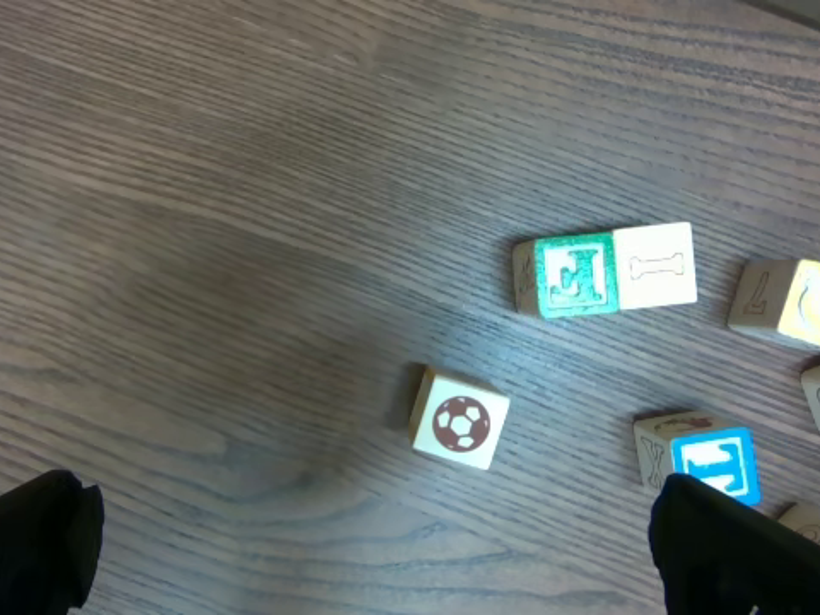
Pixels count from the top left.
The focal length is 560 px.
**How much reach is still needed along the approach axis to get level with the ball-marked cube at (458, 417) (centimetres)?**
10.1 cm.

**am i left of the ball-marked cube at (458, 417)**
Yep.

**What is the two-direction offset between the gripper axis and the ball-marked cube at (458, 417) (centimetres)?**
Right 4.0 cm, then down 5.7 cm.

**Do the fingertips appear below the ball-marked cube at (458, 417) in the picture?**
Yep.

